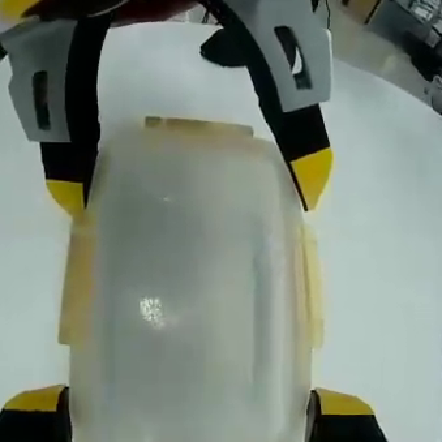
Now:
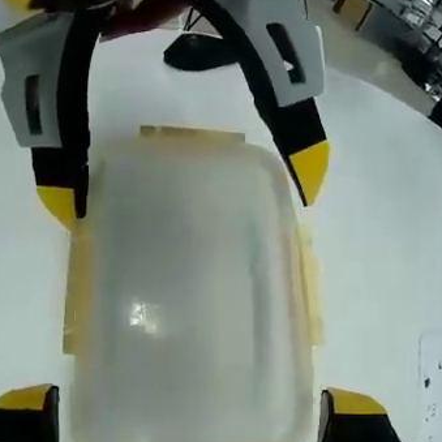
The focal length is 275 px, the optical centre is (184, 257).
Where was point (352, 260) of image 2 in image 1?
[365, 254]
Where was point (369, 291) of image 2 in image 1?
[380, 285]
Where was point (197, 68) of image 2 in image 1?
[209, 60]
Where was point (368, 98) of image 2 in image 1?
[375, 92]
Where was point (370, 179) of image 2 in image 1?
[380, 174]
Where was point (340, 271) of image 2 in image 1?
[354, 266]
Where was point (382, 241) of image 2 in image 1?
[392, 236]
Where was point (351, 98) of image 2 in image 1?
[359, 92]
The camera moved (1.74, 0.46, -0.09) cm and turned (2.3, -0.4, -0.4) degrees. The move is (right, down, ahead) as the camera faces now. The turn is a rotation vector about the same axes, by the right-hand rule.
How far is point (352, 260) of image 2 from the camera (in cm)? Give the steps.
In image 1: (365, 254)
Lens distortion: too large to triangulate
Estimated depth ≈ 21.9 cm
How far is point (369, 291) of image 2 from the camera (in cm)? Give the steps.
In image 1: (380, 285)
Lens distortion: too large to triangulate
Estimated depth ≈ 21.1 cm
